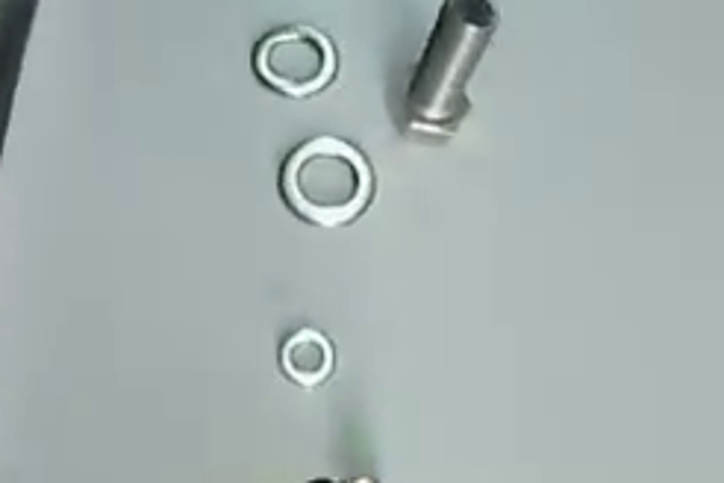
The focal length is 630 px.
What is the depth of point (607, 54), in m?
0.268
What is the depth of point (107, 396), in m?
0.204
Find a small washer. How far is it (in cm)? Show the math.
Position in the image: (286, 36)
Edge pixels: (254, 61), (336, 61)
Size in pixels = 336 − 254 = 82 px
True size ≈ 3.4 cm
Distance = focal length × true size ÷ size in pixels = 630 × 3.4 ÷ 82 = 26.1 cm
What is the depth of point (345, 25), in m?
0.262
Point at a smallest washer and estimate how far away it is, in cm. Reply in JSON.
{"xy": [310, 346], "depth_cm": 21.4}
